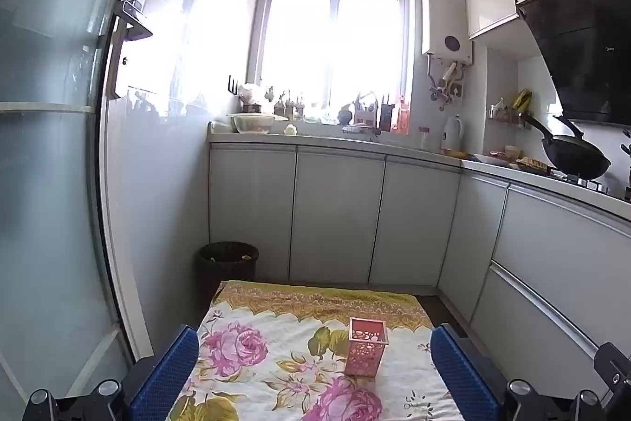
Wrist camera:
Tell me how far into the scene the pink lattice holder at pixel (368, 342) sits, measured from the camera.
I'd say 51.8 cm.
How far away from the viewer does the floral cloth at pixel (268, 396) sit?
It's roughly 48.3 cm from the lens.
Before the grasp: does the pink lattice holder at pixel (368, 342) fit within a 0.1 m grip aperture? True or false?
true
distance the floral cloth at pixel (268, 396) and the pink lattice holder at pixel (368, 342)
Looks like 21.7 cm.
